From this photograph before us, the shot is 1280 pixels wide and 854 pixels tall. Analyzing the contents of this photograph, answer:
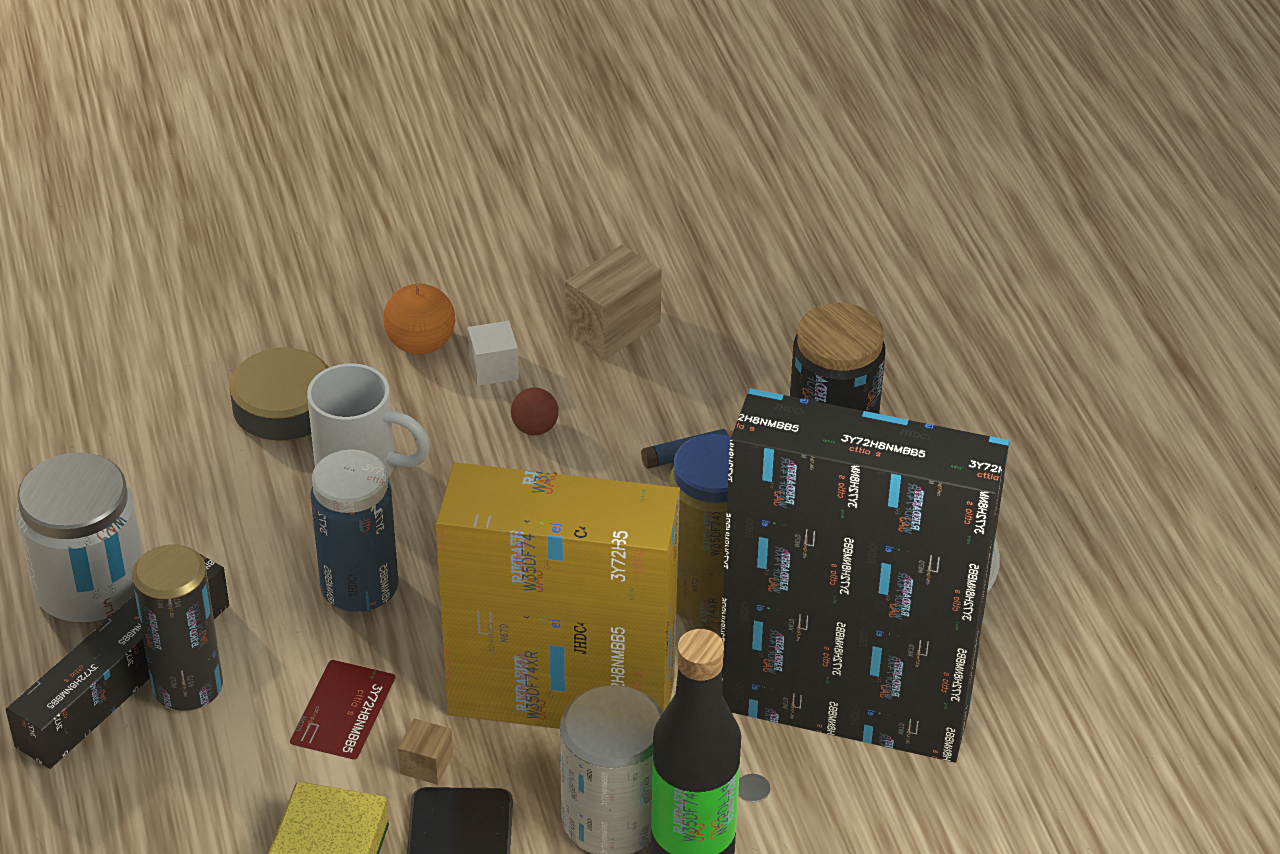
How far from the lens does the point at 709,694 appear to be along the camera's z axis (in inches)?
69.22

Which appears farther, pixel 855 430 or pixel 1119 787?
pixel 1119 787

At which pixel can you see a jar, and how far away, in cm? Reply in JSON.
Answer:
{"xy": [839, 357], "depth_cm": 211.4}

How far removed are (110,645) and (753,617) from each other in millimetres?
482

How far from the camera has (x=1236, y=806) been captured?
1945mm

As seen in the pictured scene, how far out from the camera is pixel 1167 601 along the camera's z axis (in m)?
2.089

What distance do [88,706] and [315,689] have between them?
0.169m

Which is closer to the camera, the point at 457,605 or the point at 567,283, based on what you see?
the point at 457,605

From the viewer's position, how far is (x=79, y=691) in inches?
76.88

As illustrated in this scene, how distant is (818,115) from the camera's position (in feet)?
8.304

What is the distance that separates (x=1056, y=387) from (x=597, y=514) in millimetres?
565

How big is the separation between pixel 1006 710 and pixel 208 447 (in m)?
0.691

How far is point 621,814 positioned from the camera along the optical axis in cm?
186.8

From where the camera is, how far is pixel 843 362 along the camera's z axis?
2115mm

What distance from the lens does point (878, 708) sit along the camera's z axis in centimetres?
195.3

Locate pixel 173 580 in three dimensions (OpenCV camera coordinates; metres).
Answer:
(-0.335, 0.110, 1.913)

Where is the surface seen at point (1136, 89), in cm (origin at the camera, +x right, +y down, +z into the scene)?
(47.9, -32.5, 256.6)

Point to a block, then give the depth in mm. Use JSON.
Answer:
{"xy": [613, 302], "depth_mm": 2244}

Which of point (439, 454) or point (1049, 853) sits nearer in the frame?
point (1049, 853)
